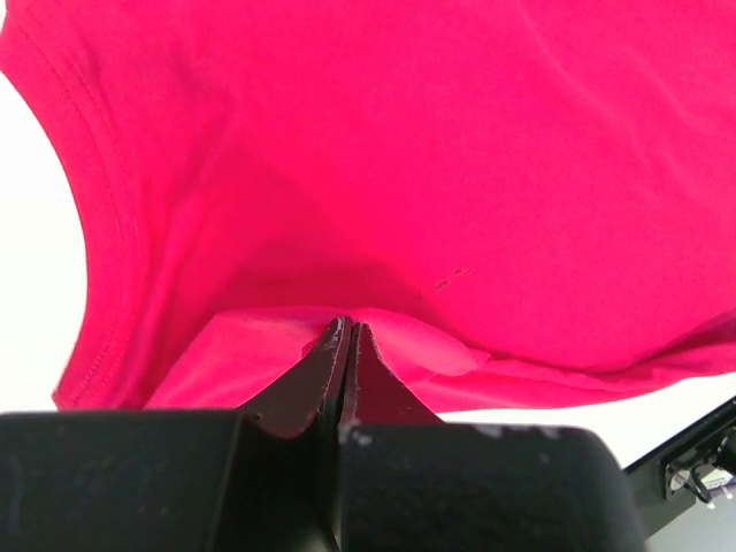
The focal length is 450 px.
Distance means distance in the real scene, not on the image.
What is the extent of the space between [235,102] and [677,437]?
1.873ft

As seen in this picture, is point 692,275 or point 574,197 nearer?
point 574,197

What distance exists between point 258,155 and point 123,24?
81mm

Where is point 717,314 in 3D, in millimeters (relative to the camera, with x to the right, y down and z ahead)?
(345, 33, 439)

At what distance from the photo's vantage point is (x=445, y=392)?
1.127 feet

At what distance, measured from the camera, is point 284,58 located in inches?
9.00

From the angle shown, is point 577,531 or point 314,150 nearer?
point 577,531

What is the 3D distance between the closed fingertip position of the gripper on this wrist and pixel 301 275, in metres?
0.132

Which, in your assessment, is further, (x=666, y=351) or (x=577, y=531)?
(x=666, y=351)

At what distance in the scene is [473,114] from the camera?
27.6 centimetres

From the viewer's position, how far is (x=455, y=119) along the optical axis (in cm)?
27.3

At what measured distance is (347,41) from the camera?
0.237 meters

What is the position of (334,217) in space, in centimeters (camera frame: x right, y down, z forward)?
(-1.9, -3.7, 26.6)

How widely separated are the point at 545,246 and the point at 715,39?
18.8 cm

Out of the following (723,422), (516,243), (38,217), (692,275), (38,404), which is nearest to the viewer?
(38,217)

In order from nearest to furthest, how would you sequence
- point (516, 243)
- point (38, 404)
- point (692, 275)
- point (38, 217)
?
1. point (38, 217)
2. point (38, 404)
3. point (516, 243)
4. point (692, 275)

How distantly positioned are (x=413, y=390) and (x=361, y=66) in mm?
220

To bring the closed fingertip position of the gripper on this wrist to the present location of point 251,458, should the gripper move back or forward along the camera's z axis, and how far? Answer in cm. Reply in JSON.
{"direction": "back", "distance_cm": 11.0}

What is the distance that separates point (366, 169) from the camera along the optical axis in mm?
263

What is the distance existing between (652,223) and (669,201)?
0.075ft

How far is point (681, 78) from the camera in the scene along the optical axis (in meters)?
0.324

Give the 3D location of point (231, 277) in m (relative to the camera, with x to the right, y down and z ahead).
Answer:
(-0.077, -0.002, 0.260)

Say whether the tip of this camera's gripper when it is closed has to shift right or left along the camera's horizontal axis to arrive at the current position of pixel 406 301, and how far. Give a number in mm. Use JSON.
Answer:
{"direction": "right", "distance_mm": 33}

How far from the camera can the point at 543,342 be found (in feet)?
1.196

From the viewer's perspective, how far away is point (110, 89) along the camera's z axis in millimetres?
204

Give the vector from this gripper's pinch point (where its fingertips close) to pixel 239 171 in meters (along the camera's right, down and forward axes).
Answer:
(-0.062, -0.075, 0.091)

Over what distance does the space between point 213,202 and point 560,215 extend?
240 mm
